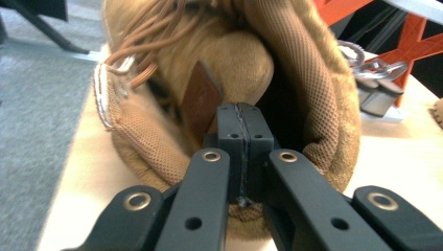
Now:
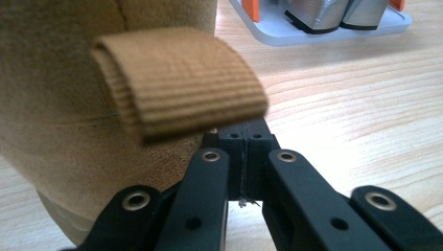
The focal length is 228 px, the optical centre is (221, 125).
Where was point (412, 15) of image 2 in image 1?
[405, 113]
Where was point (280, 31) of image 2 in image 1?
hidden
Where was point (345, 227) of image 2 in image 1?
on the gripper
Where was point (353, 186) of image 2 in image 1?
hidden
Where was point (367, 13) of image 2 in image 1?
[378, 105]
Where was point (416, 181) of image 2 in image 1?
hidden
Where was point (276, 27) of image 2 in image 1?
hidden
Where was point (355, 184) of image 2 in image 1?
hidden
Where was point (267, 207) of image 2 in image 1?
on the gripper
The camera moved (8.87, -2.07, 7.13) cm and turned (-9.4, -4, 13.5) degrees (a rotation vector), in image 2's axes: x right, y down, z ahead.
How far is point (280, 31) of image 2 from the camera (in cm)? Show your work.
Same point in image 1: hidden, so can't triangulate
Estimated depth ~ 25.7 cm
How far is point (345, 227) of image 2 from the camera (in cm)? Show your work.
Same point in image 1: it moves with the camera, so can't triangulate
Estimated depth ~ 5.1 cm
